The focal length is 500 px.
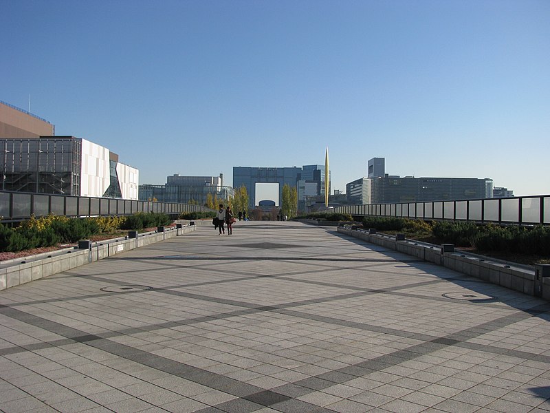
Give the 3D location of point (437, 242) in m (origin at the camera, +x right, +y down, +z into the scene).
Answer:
(6.12, 1.36, 18.89)

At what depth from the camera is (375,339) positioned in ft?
21.0

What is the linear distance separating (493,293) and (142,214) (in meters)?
23.3

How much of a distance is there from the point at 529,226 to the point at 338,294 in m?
9.93

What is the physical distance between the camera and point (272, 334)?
21.5ft

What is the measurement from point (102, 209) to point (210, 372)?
76.7ft

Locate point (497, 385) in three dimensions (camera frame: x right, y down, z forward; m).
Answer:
(2.09, 1.68, 4.71)

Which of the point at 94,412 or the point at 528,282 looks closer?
the point at 94,412

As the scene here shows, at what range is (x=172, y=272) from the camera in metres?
12.7

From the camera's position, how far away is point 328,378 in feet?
16.1

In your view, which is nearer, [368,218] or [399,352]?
[399,352]

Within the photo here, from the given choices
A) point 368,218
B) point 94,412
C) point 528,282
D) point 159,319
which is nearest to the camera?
point 94,412

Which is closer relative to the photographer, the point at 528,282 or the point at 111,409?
the point at 111,409

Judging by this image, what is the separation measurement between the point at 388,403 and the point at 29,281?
883 centimetres

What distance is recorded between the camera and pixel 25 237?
43.5 feet

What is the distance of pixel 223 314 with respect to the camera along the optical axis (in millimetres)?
7770

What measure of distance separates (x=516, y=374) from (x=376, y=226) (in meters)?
24.8

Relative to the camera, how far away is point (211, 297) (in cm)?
928

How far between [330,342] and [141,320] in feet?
9.43

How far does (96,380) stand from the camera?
4.80 m

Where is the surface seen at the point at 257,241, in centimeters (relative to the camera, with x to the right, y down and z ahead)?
(-82, 167, 2359)

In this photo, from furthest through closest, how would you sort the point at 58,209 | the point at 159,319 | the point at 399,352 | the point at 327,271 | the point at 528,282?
the point at 58,209 → the point at 327,271 → the point at 528,282 → the point at 159,319 → the point at 399,352

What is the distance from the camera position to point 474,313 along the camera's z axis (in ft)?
26.2
